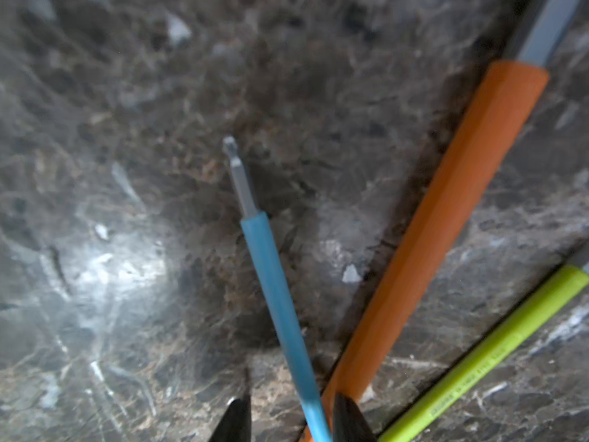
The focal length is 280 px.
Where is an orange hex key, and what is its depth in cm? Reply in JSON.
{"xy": [515, 81], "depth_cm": 5.8}
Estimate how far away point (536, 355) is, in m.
0.114
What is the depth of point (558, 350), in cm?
11.4
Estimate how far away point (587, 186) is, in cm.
8.0
